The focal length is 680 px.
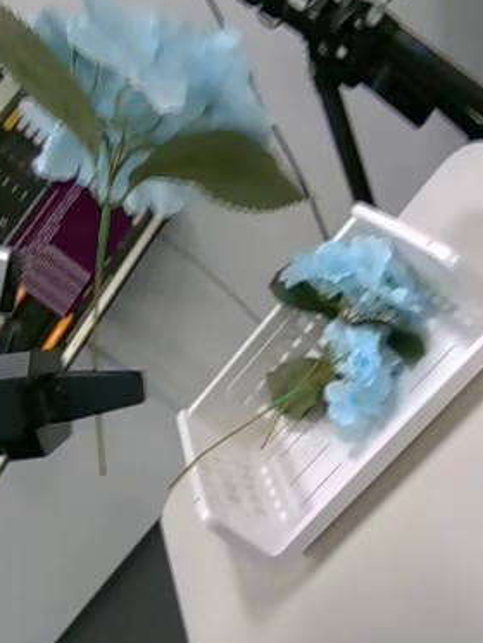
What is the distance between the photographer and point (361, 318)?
0.800m

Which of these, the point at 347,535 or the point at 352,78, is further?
the point at 352,78

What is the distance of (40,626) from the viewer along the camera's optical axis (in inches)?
109.67

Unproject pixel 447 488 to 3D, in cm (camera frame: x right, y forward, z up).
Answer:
(19.3, 62.5, -15.7)

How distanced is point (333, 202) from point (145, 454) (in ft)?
3.899

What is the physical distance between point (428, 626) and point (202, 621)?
34.0 centimetres

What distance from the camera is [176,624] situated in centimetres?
222.5

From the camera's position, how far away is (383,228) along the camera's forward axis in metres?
0.774

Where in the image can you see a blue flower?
[140, 69]

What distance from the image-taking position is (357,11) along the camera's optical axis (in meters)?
1.147

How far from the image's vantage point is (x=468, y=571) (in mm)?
546

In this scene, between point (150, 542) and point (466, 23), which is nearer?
point (466, 23)

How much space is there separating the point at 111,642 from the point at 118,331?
121.8 cm

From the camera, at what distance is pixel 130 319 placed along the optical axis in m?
2.412

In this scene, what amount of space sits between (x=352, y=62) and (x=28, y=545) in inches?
88.37

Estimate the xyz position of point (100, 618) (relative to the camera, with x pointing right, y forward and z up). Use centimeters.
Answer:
(-58.9, 268.9, -124.0)

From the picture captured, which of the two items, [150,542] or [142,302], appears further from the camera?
[150,542]

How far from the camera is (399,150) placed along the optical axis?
2551mm
